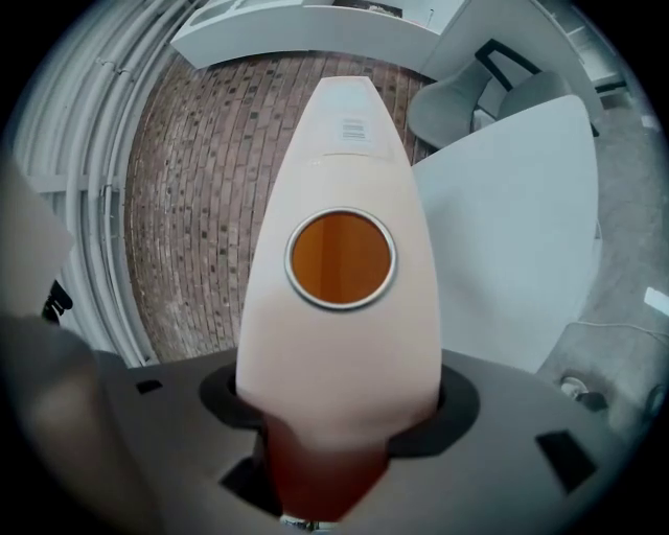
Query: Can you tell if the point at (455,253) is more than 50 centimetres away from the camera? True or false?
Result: false
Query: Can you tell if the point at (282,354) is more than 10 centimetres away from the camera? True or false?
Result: false
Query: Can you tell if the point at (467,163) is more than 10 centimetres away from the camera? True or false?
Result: true
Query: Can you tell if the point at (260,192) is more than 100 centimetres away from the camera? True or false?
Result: false
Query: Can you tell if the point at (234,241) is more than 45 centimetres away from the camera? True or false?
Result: true
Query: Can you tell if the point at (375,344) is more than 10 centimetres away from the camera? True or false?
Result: false
